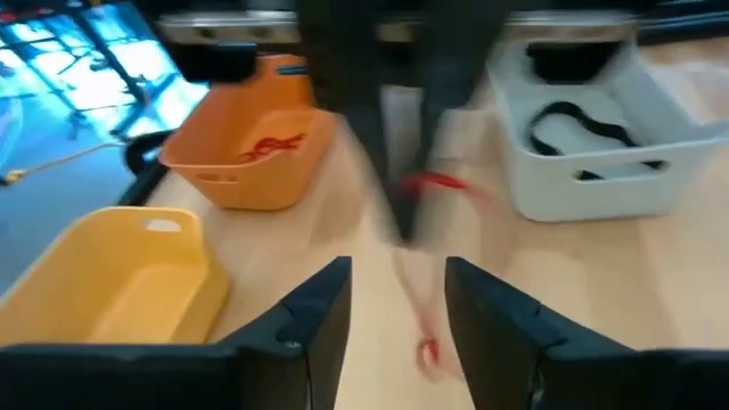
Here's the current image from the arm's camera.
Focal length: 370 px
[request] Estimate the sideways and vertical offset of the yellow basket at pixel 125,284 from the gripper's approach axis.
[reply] 25.1 centimeters to the left, 13.8 centimeters down
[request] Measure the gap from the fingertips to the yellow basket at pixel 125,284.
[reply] 36.0 centimeters
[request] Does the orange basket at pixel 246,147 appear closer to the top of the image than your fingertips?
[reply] yes
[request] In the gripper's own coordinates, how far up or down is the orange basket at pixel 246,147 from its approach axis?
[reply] 3.4 centimeters down
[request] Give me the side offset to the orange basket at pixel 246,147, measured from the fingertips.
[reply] 17.0 centimeters to the left
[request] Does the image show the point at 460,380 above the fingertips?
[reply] no
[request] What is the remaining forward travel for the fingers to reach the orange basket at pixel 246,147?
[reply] 38.3 centimeters
